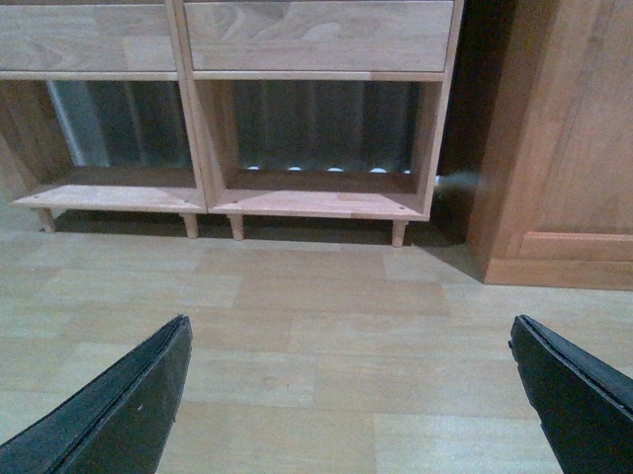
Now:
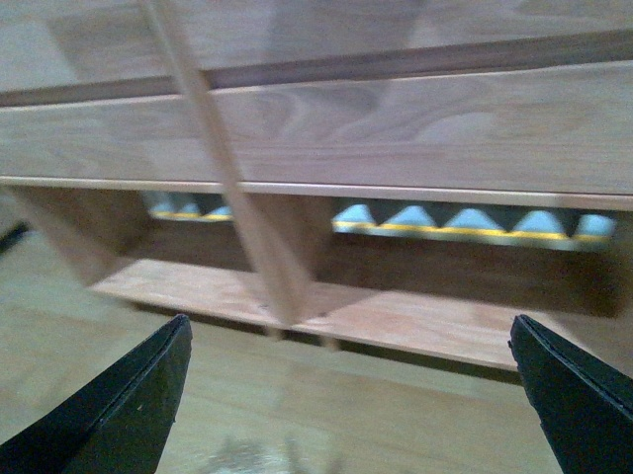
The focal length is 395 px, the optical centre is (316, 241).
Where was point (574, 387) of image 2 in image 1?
on the gripper
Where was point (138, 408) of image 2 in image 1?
on the gripper
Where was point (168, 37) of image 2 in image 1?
out of view
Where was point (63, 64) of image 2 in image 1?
out of view
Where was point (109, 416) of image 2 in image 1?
on the gripper
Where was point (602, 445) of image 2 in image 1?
on the gripper
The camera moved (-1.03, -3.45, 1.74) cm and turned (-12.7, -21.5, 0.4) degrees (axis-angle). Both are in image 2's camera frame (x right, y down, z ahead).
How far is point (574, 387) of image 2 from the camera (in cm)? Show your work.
Same point in image 1: it moves with the camera, so can't triangulate
Depth ≈ 7.9 cm
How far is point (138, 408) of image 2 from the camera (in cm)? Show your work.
Same point in image 1: it moves with the camera, so can't triangulate
Depth ≈ 7.6 cm
